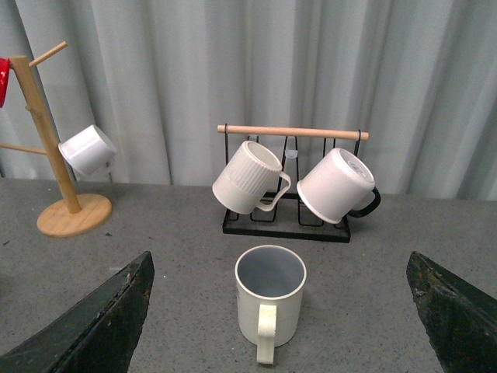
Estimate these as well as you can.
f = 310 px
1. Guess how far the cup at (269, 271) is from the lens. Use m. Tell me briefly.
About 0.406 meters from the camera.
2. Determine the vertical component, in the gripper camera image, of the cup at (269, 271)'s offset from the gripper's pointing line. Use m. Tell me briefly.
0.226 meters down relative to the gripper axis.
